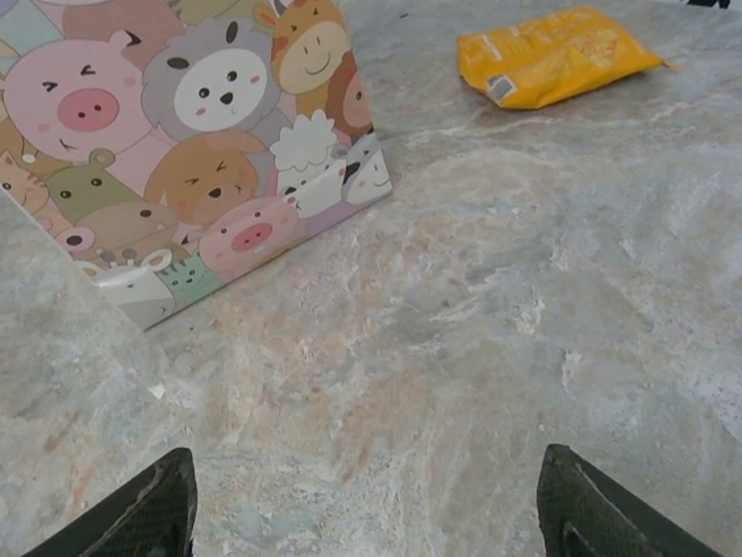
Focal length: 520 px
**Sideways, where's the orange-yellow packet compared to the fingertips (cm)? Roughly is fine.**
Right: 14 centimetres

**Along the gripper's pointing direction, how far is the fingertip plane from the orange-yellow packet (cm)? Roughly is fine.**
37 centimetres

